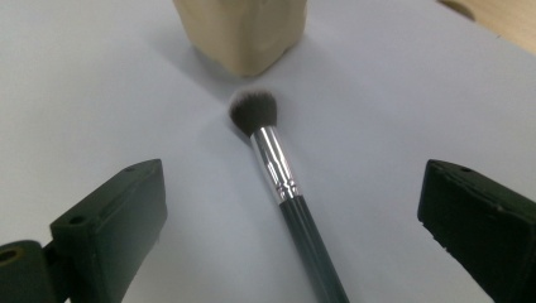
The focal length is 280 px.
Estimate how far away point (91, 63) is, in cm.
23.6
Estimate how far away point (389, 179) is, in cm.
18.8
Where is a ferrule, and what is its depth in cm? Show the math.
Pixel: (264, 139)
Endpoints: (261, 128), (287, 199)
Apparent size = sqrt((287 - 261)**2 + (199 - 128)**2) = 76 px
Physical size ~ 5.0 cm
Depth = focal length * physical size / apparent size = 280 * 5.0 / 76 = 18.4 cm
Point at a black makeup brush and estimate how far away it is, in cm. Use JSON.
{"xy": [253, 106], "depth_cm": 18.5}
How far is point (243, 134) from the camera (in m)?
0.205
